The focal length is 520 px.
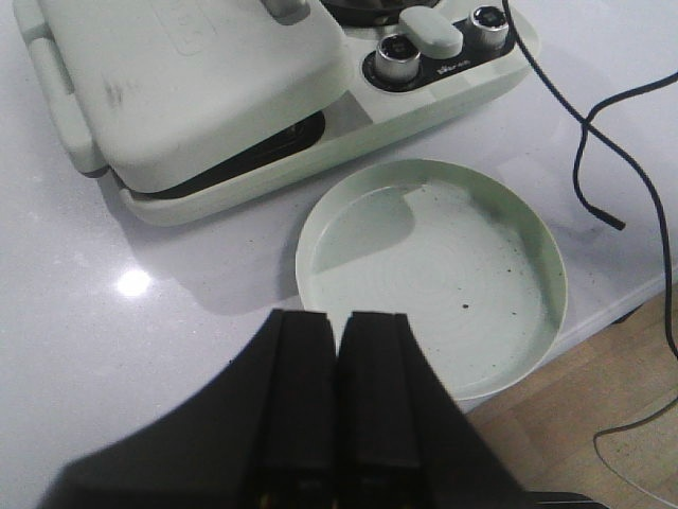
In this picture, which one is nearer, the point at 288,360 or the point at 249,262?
the point at 288,360

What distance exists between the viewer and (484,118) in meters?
0.458

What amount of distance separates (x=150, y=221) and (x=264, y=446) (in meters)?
0.291

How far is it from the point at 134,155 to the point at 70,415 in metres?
0.162

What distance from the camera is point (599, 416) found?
3.641 feet

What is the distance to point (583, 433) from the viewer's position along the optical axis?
42.91 inches

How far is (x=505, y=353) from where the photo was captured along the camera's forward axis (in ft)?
1.121

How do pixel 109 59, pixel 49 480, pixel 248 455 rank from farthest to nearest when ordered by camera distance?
1. pixel 109 59
2. pixel 49 480
3. pixel 248 455

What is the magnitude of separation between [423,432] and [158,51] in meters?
0.312

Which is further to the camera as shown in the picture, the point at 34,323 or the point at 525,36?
the point at 525,36

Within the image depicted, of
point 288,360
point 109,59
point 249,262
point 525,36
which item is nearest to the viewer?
point 288,360

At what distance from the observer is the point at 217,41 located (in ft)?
1.060

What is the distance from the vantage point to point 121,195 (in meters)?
0.334

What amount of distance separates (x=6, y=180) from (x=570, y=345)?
1.415 ft

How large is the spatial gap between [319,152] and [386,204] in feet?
0.234

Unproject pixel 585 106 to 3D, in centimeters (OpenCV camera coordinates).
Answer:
(22.0, -11.1, 46.9)

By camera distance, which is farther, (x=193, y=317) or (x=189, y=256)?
(x=189, y=256)

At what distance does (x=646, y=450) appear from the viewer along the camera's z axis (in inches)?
42.36

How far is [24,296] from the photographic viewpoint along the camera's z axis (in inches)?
14.02

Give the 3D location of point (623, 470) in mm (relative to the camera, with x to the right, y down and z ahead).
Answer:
(571, 482, 1054)

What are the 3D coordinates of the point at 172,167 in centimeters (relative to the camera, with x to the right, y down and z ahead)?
(-9.8, -3.7, 30.5)

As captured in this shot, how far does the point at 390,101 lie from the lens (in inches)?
15.05

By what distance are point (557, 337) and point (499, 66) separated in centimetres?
20.8
